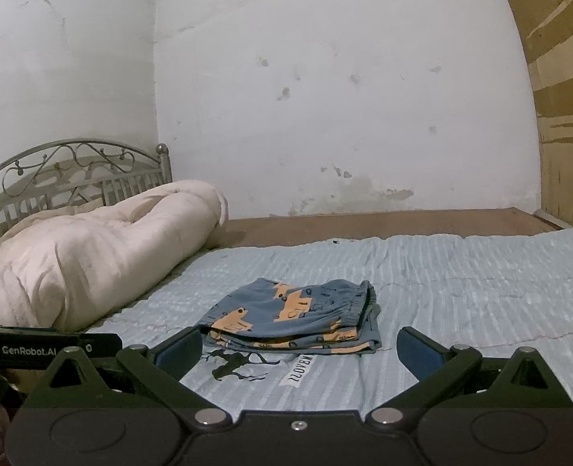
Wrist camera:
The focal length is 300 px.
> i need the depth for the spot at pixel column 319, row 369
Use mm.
284 millimetres
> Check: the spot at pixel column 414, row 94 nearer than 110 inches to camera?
Yes
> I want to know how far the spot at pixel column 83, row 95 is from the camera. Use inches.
51 inches
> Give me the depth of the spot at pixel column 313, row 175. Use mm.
1584 millimetres
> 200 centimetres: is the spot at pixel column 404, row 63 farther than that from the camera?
No
